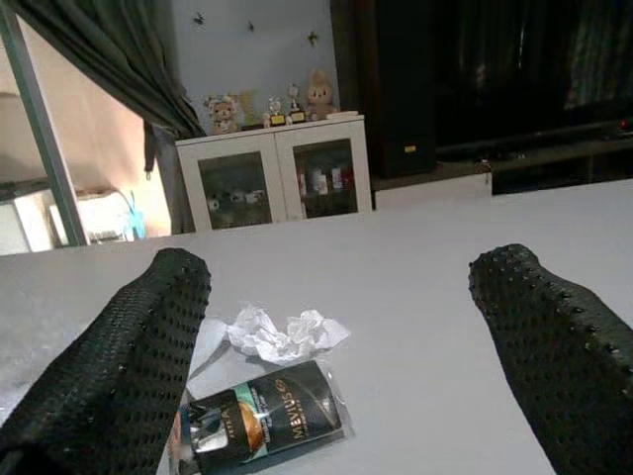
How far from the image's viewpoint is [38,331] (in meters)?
0.42

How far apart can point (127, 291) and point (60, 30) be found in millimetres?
1650

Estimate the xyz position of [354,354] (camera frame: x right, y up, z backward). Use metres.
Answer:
(0.032, -0.096, -0.311)

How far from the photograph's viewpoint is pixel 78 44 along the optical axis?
4.414 ft

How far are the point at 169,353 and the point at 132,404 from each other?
0.53 inches

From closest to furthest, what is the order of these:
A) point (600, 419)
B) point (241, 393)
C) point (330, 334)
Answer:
point (600, 419) < point (241, 393) < point (330, 334)

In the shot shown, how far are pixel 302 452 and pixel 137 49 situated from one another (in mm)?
1531

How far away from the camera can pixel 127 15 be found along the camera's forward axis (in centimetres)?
134.9

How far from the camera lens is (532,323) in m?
0.08

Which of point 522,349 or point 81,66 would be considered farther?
point 81,66

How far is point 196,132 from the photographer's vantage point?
1532 millimetres

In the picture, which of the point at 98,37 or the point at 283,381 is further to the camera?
the point at 98,37

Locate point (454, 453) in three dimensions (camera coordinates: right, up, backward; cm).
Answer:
(7.6, -11.9, -21.1)

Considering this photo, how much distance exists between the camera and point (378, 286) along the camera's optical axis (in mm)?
420

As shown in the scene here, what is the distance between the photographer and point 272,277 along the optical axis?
0.48 metres

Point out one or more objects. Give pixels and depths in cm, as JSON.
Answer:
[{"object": "dark crumpled snack wrapper", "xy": [262, 421], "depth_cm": 21.9}]

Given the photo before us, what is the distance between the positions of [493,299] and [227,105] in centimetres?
153.2

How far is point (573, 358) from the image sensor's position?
67 mm
